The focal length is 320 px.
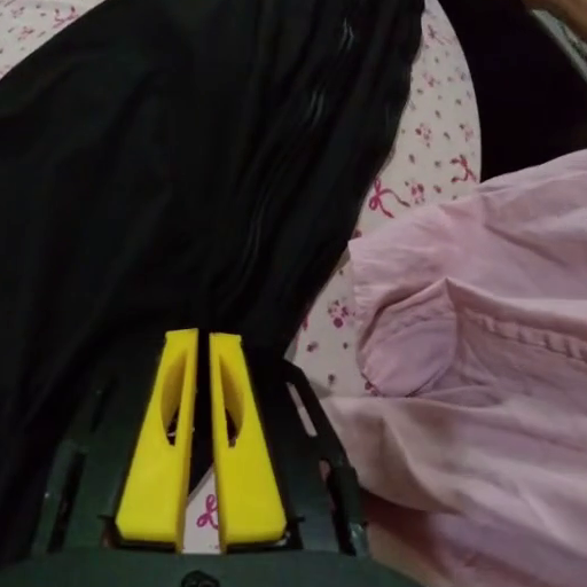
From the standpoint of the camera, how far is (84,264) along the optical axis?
186mm

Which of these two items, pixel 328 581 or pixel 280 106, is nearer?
pixel 328 581

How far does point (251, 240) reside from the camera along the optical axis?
0.22 metres

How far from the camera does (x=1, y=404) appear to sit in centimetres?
15.7

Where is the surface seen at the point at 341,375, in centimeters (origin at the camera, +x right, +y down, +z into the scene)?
(3.7, 5.9, 23.8)

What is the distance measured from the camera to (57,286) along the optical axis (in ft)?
0.59

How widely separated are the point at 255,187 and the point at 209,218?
0.130 feet

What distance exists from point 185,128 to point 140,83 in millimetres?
60

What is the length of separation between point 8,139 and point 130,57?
0.12 meters

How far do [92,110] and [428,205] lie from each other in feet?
0.93

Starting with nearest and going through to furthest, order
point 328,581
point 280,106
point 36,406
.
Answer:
point 328,581
point 36,406
point 280,106

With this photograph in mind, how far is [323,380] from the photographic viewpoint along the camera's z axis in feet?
0.77

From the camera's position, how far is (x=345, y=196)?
24.5cm

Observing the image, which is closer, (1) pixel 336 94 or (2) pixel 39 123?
(2) pixel 39 123

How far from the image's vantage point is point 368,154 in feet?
0.84

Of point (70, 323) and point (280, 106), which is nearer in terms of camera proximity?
point (70, 323)

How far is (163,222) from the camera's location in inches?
8.03

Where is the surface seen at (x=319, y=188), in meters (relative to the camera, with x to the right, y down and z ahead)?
(0.021, -0.077, 0.237)

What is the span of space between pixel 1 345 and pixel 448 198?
38.9 cm

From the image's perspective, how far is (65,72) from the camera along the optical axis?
193 mm

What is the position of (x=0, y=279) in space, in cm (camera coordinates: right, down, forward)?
(-20.4, -1.8, 16.6)

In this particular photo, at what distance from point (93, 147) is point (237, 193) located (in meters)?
0.11

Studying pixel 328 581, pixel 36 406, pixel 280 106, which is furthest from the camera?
pixel 280 106
